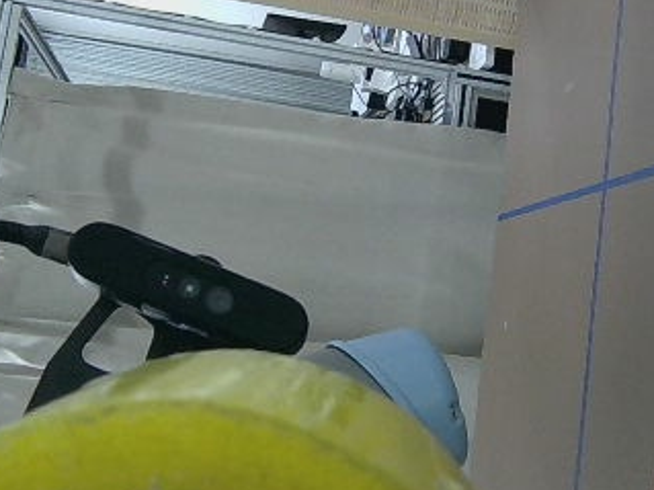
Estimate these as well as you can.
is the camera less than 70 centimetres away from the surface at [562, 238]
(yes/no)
no
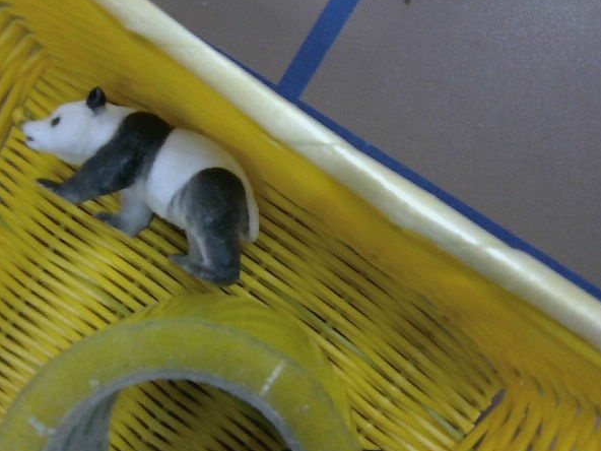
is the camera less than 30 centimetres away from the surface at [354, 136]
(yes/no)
yes
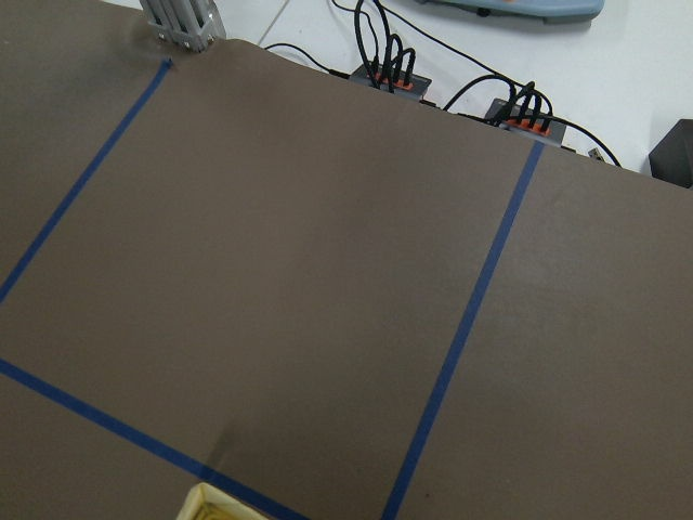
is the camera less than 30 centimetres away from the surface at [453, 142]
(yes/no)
no
